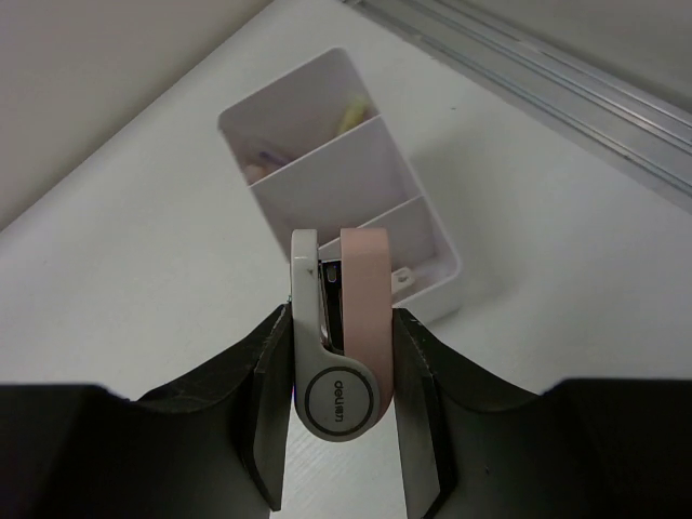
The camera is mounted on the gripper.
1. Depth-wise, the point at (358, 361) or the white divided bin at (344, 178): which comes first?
The point at (358, 361)
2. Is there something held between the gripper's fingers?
Yes, the gripper is holding an object between its fingers.
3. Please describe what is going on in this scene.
A dark two-fingered gripper is holding a small pink and white stapler above a white surface. Below it is a white bin split into three compartments, with a few small items inside. A metal track runs across the upper right corner.
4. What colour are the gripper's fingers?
The gripper's fingers are black or dark grey.
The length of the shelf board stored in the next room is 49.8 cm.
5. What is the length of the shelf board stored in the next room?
49.8 cm
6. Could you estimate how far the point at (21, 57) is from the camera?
409 mm
